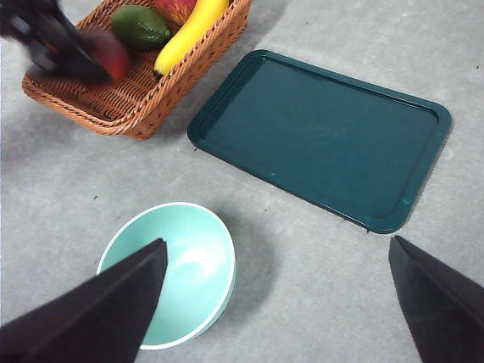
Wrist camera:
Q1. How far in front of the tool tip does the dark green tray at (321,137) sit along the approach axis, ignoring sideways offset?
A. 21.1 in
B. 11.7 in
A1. B

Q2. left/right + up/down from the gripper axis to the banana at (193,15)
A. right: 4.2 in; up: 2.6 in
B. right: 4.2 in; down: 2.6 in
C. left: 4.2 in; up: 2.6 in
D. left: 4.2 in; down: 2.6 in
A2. C

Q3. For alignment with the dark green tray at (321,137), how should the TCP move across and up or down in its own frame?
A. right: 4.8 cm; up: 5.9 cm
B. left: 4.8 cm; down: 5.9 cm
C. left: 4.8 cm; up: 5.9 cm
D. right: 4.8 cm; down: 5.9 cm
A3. D

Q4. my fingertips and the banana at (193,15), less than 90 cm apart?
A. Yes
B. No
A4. A

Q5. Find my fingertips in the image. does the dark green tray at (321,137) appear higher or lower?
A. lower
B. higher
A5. B

